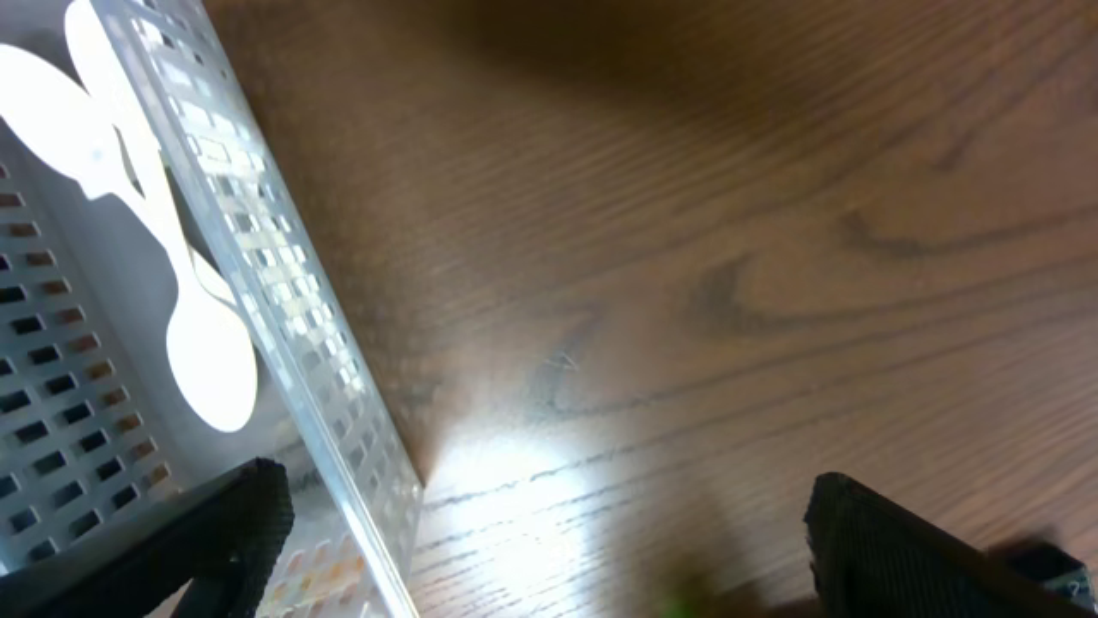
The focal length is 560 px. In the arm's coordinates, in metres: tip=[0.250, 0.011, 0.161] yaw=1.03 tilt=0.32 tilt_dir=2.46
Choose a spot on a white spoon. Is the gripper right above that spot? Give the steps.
White spoon: pixel (52, 114)
Where the gripper would land: (529, 338)
Offset right in the picture ≈ -0.199 m
Offset up in the picture ≈ 0.099 m
Picture right, in the arm's axes = (cos(yaw), sin(yaw)) = (cos(1.03), sin(1.03)) = (0.515, 0.857)
Picture up, in the arm's axes = (-sin(yaw), cos(yaw)) = (-0.857, 0.515)
Move = offset right · picture right + offset up · picture up = -0.199 · (0.515, 0.857) + 0.099 · (-0.857, 0.515) = (-0.187, -0.120) m
New position = tip + move = (0.250, 0.011) + (-0.187, -0.120) = (0.063, -0.109) m
Distance to move = √((-0.187)² + (-0.120)²) = 0.222 m
Lined up (within 0.02 m)? 0.222 ≥ 0.02, so no
